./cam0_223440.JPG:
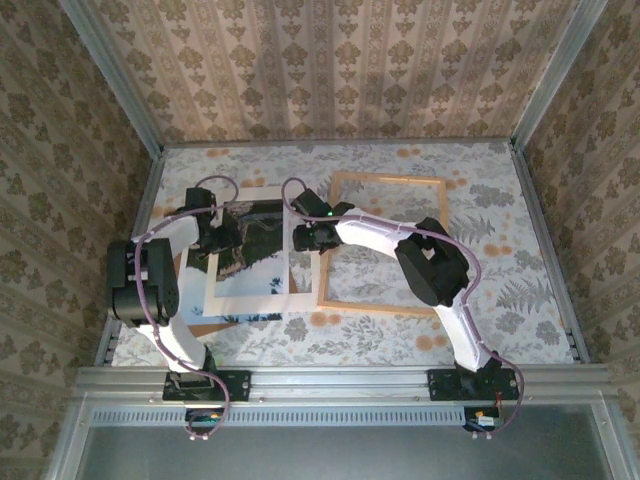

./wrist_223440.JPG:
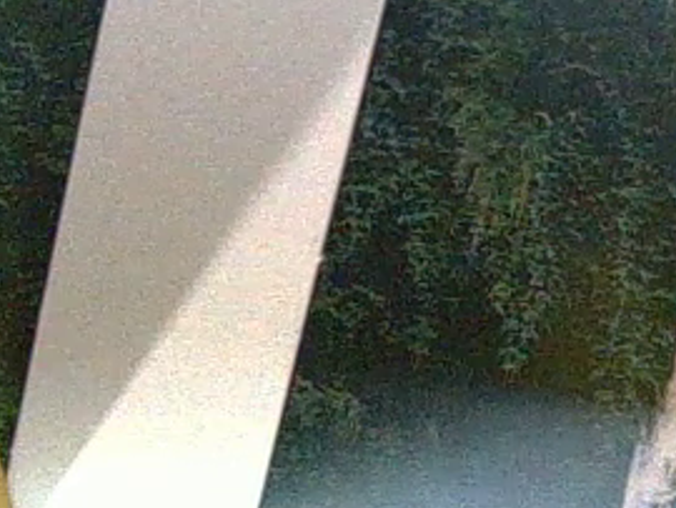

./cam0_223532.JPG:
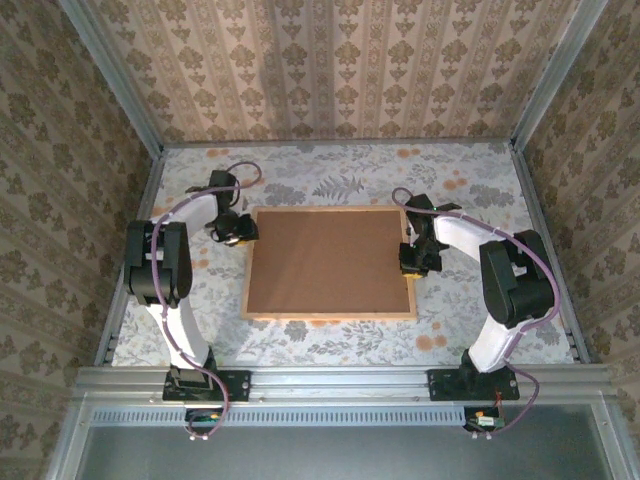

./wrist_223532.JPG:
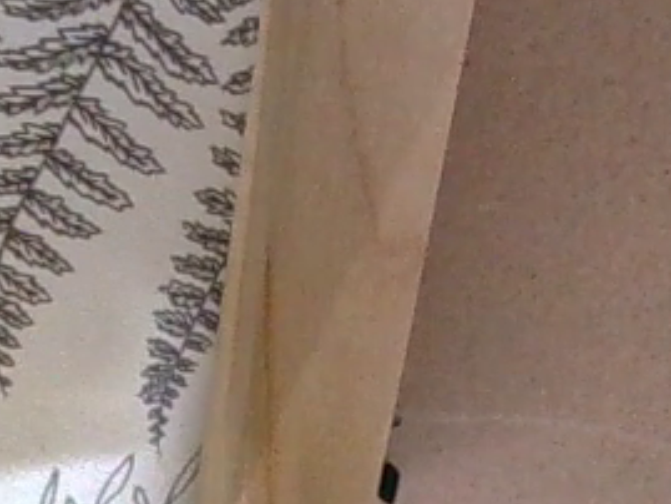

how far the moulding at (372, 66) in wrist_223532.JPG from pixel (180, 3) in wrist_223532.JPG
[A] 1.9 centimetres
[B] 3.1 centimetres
[A] 1.9 centimetres
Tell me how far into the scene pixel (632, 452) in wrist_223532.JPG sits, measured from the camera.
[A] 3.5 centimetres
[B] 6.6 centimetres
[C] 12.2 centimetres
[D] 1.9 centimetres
[C] 12.2 centimetres
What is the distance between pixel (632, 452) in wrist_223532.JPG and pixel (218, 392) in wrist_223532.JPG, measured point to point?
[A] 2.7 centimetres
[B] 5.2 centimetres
[B] 5.2 centimetres
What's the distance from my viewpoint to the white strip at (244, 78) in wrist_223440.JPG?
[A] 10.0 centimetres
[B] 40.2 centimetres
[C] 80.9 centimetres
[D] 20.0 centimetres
[A] 10.0 centimetres
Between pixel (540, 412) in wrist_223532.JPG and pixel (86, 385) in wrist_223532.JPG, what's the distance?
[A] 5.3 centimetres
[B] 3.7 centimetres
[A] 5.3 centimetres
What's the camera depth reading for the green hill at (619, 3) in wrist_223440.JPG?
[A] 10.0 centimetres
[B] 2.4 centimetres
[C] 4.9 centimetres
[A] 10.0 centimetres
